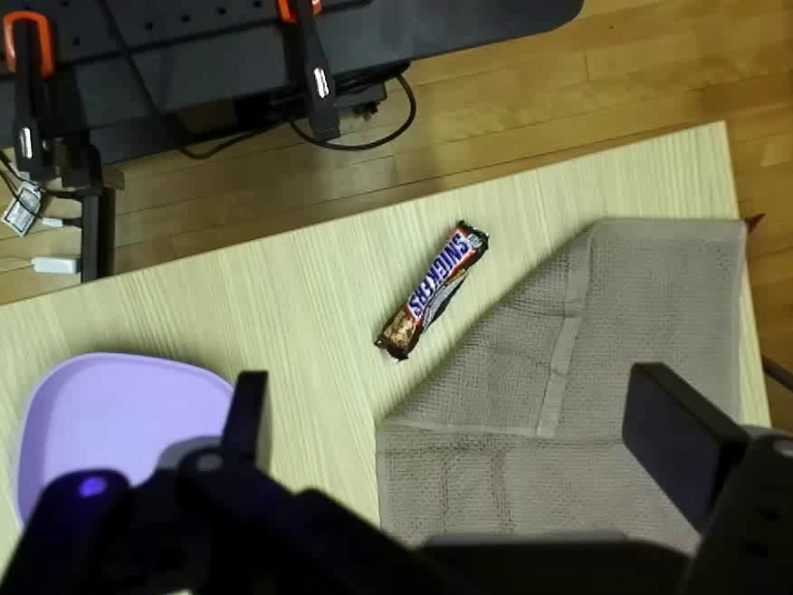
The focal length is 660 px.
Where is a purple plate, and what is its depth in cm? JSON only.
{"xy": [120, 417], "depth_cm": 55.3}
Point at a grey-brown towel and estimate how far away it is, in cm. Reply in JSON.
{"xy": [672, 300], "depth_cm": 58.3}
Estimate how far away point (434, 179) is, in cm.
128.9
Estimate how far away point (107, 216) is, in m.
1.214
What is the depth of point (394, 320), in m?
0.545
